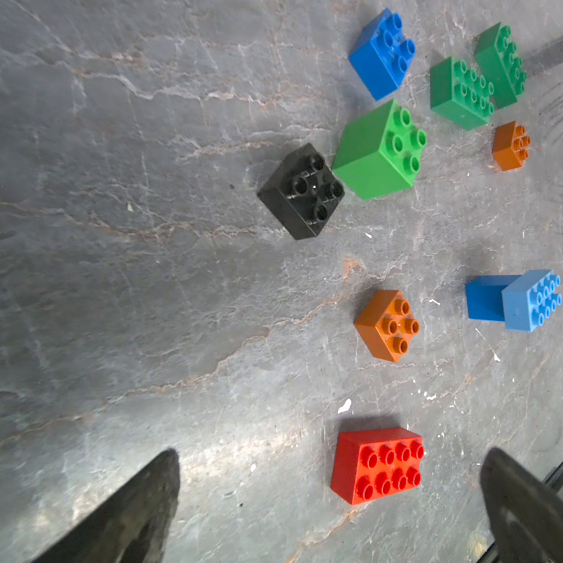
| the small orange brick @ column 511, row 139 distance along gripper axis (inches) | 11.1 |
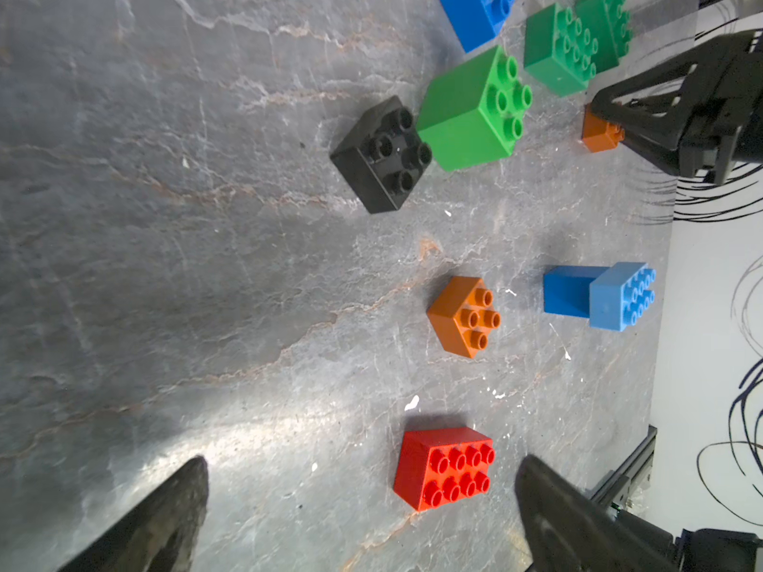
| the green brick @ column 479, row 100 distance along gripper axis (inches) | 3.7 |
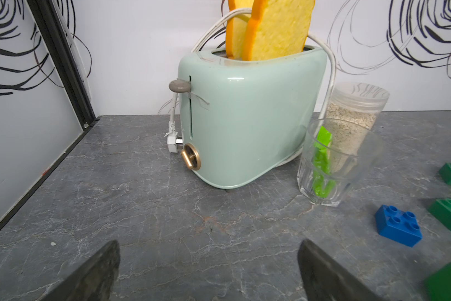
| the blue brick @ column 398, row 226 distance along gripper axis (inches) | 3.4 |
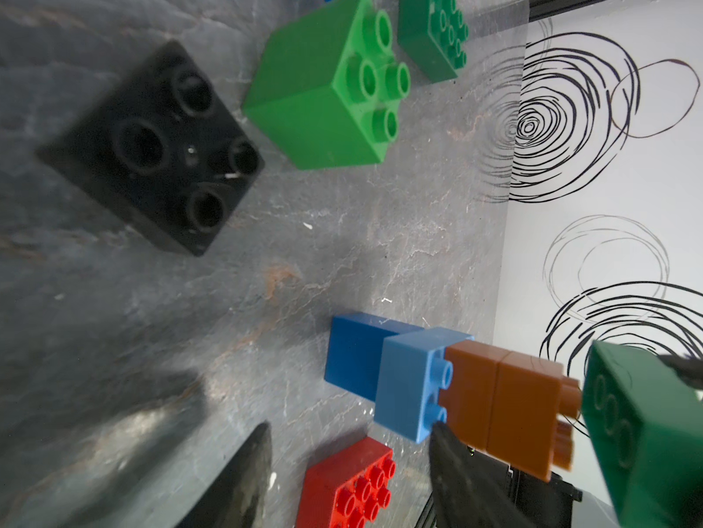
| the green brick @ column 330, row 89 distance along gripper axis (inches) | 1.1 |
